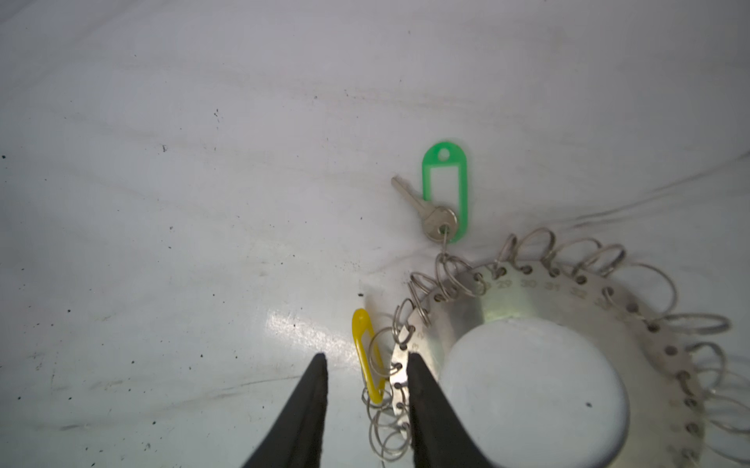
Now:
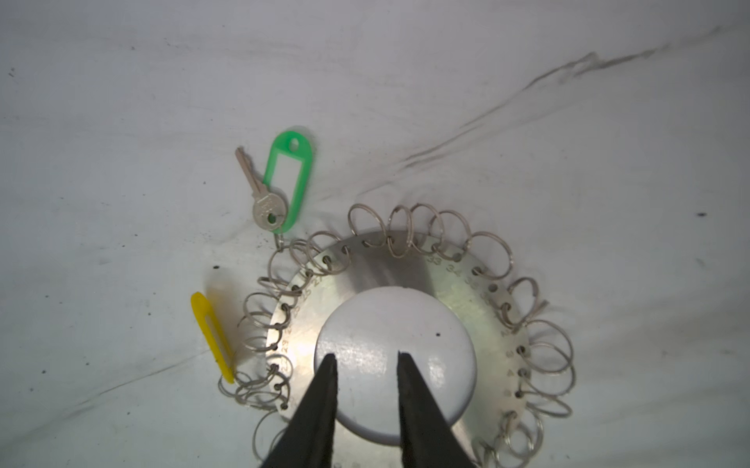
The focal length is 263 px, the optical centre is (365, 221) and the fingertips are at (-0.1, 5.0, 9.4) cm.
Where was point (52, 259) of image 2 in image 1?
[222, 266]
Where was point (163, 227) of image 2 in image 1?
[318, 253]
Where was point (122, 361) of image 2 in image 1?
[265, 361]
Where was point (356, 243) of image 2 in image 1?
[514, 268]
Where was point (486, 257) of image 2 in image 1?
[665, 312]
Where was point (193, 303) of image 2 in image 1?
[353, 321]
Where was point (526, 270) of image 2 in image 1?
[715, 337]
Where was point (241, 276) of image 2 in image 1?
[382, 306]
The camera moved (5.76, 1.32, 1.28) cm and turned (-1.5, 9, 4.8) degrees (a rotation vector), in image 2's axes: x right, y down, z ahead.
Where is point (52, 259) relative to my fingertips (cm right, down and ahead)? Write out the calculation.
In image 1: (222, 266)
Lens distortion: small
Corrected for the turn = (222, 266) rotated by (1.5, -9, -4.8) degrees = (169, 278)
Parallax in x = 169 - 52 = 117 px
Pixels from centre = 169 - 365 = -196 px
Depth = (focal length · move right - pixels from centre · move ahead) / parallax = (263 · 5.76 - (-196) · 1.28) / 117 = (1514.88 - (-250.88)) / 117 = 1765.76 / 117 = 15.1 cm
Right of the camera = (x - centre x) · depth / focal length = (52 - 365) · 15.1 / 263 = -18.0 cm
Down from the camera = (y - centre y) · depth / focal length = (259 - 221) · 15.1 / 263 = 2.2 cm
From the fingertips = (right, down, depth) - fingertips = (-18.0, 2.2, 15.1) - (-0.1, 5.0, 9.4) = (-17.9, -2.8, 5.7) cm
Between the fingers? no
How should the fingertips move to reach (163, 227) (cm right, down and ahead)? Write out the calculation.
In image 1: (318, 253)
Lens distortion: small
Corrected for the turn = (318, 253) rotated by (1.5, -9, -4.8) degrees = (277, 253)
Parallax in x = 277 - 163 = 114 px
Pixels from centre = 277 - 365 = -88 px
Depth = (focal length · move right - pixels from centre · move ahead) / parallax = (263 · 5.76 - (-88) · 1.28) / 114 = (1514.88 - (-112.64)) / 114 = 1627.52 / 114 = 14.3 cm
Right of the camera = (x - centre x) · depth / focal length = (163 - 365) · 14.3 / 263 = -11.0 cm
Down from the camera = (y - centre y) · depth / focal length = (227 - 221) · 14.3 / 263 = 0.3 cm
From the fingertips = (right, down, depth) - fingertips = (-11.0, 0.3, 14.3) - (-0.1, 5.0, 9.4) = (-10.9, -4.7, 4.9) cm
Between the fingers? no
